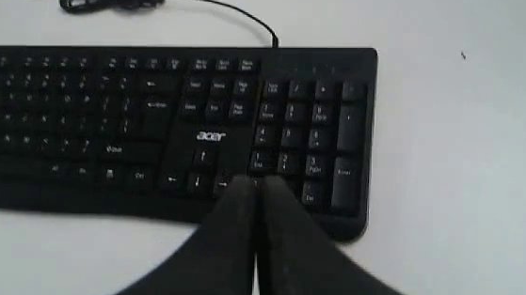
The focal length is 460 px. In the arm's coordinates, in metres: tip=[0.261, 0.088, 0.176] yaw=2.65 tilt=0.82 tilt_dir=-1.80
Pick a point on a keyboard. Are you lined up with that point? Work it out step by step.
Keyboard: at (65, 130)
Going straight down, the gripper lands at: (328, 283)
Error right in the picture ≈ -0.200 m
Error up in the picture ≈ 0.115 m
Picture right, in the arm's axes = (cos(yaw), sin(yaw)) = (cos(2.65), sin(2.65)) = (-0.882, 0.472)
Picture up, in the arm's axes = (-sin(yaw), cos(yaw)) = (-0.472, -0.882)
Move = error right · picture right + error up · picture up = -0.200 · (-0.882, 0.472) + 0.115 · (-0.472, -0.882) = (0.122, -0.196) m
Goal = tip + move = (0.261, 0.088) + (0.122, -0.196) = (0.383, -0.108) m
Distance to move = √(0.122² + (-0.196)²) = 0.231 m
Lined up (within 0.02 m)? 0.231 ≥ 0.02, so no
